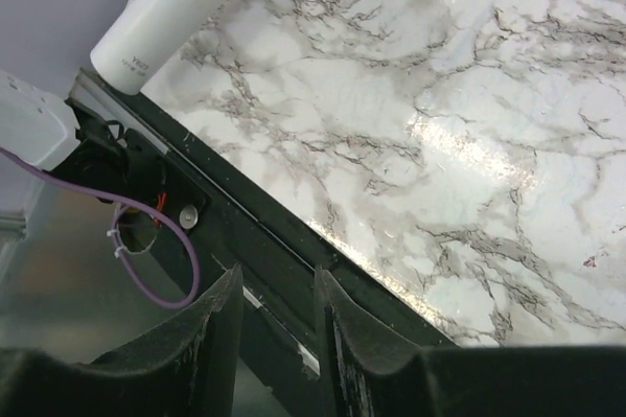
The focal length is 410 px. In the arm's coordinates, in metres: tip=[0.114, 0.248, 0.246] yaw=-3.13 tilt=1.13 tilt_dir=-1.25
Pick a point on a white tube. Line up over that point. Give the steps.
White tube: pixel (174, 4)
Spot straight below the gripper: (435, 287)
Offset right in the picture ≈ -0.216 m
Offset up in the picture ≈ 0.288 m
Picture right, in the arm's axes = (cos(yaw), sin(yaw)) = (cos(-3.13), sin(-3.13)) = (-1.000, -0.012)
Picture up, in the arm's axes = (-sin(yaw), cos(yaw)) = (0.012, -1.000)
Move = offset right · picture right + offset up · picture up = -0.216 · (-1.000, -0.012) + 0.288 · (0.012, -1.000) = (0.219, -0.285) m
Target = tip + move = (0.114, 0.248) + (0.219, -0.285) = (0.333, -0.037) m
Distance to move = √(0.219² + (-0.285)²) = 0.359 m
Lined up already (within 0.02 m)? 0.359 ≥ 0.02, so no
